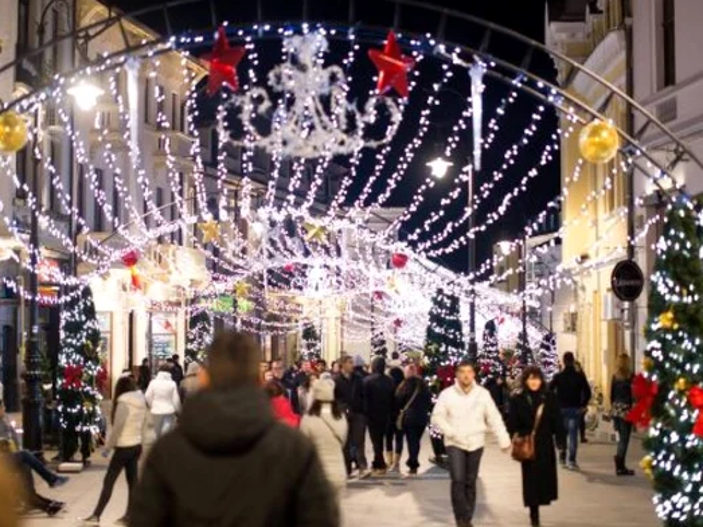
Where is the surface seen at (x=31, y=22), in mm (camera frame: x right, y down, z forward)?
(-8102, -6111, 37021)

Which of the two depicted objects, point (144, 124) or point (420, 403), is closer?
point (420, 403)

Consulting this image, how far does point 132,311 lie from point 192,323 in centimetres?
1040

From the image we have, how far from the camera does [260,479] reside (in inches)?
201

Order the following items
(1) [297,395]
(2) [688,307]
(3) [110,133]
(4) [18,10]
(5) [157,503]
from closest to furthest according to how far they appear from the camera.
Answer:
(5) [157,503] → (2) [688,307] → (1) [297,395] → (4) [18,10] → (3) [110,133]

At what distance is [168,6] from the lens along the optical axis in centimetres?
1574

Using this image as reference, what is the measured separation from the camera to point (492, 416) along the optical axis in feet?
51.2

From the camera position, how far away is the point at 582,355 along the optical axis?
41.1m

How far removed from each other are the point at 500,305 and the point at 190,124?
549 inches

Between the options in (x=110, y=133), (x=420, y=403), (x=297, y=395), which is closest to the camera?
(x=420, y=403)

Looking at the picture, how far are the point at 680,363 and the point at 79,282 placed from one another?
16.1m

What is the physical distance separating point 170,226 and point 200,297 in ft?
48.2

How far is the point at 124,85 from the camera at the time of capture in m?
48.5

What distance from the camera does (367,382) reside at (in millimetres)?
22634

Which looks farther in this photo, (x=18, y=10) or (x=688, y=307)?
(x=18, y=10)

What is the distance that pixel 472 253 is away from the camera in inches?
1253

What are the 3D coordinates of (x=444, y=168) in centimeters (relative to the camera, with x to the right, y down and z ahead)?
(186, -190, 2936)

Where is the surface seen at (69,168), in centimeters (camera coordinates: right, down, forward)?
(-810, -272, 4197)

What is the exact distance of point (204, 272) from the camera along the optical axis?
55.9 m

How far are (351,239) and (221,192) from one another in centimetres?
1823

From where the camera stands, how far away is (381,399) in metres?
22.5

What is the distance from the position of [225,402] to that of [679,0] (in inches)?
807
